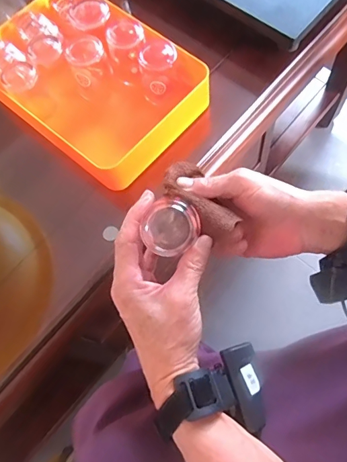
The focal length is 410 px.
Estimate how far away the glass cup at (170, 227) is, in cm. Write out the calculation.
Edges: (171, 197), (171, 258)
True size ≈ 5.5 cm
Size in pixels = 258 − 197 = 61 px
Distance = focal length × true size / size in pixels = 410 × 5.5 / 61 = 37.0 cm
